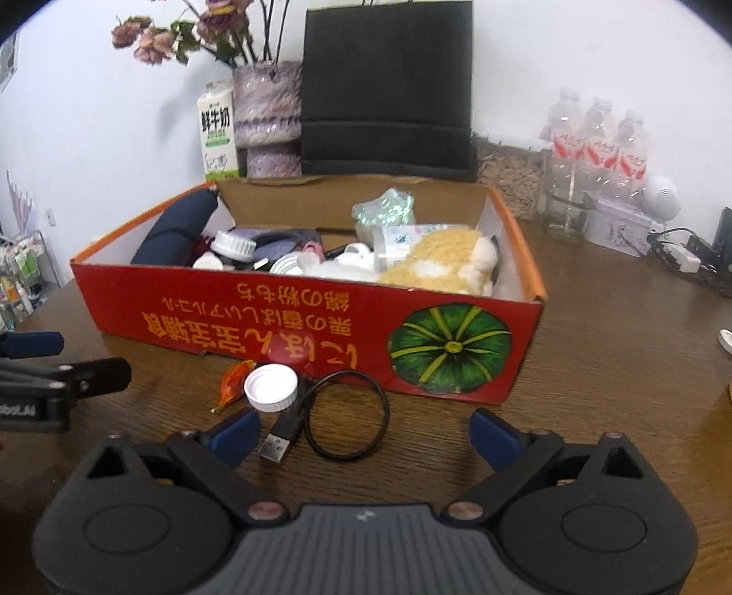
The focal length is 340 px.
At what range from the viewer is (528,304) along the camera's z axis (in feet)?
0.452

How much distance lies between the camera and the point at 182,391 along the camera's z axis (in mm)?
189

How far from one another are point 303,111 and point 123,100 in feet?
2.162

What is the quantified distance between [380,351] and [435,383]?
0.115 feet

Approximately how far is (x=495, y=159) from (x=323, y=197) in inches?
9.97

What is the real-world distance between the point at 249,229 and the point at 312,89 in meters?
0.252

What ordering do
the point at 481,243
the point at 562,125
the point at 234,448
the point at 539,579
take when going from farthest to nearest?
1. the point at 562,125
2. the point at 481,243
3. the point at 234,448
4. the point at 539,579

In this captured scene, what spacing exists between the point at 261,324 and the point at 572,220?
43.0cm

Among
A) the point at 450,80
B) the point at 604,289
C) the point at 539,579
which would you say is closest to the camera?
the point at 539,579

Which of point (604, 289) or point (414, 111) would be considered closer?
point (604, 289)

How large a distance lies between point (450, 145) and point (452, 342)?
37.4 cm

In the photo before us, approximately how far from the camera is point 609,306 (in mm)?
270

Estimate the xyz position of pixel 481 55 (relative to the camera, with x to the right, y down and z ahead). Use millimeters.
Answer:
(187, -450, 397)

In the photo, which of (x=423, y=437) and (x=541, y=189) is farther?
(x=541, y=189)

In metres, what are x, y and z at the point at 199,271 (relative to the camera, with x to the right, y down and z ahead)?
(-0.089, -0.031, 0.163)

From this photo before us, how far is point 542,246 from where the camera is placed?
1.236 ft

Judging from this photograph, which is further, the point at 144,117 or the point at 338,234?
the point at 144,117

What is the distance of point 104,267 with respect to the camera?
0.587 ft

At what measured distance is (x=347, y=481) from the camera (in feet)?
0.485

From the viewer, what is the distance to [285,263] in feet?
0.817

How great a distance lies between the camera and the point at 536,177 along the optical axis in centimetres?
40.8

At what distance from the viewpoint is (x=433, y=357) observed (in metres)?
0.167

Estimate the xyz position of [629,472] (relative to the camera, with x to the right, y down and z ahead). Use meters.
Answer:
(0.070, 0.038, 0.065)
